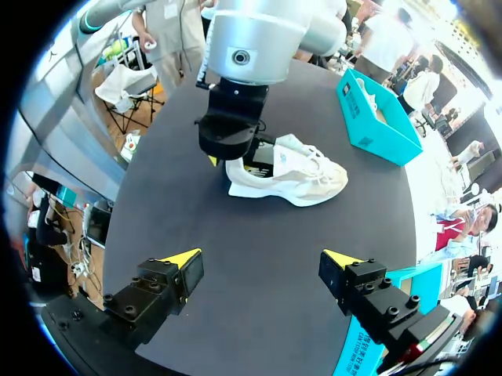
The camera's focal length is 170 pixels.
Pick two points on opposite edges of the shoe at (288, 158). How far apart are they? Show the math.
Actual size ≈ 13.0 cm
Edges: (282, 197), (292, 134)
Size in the image = sqrt((292 - 282)^2 + (197 - 134)^2) = 64 px
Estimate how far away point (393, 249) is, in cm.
37.4
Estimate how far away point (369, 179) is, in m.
0.445
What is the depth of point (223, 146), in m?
0.171
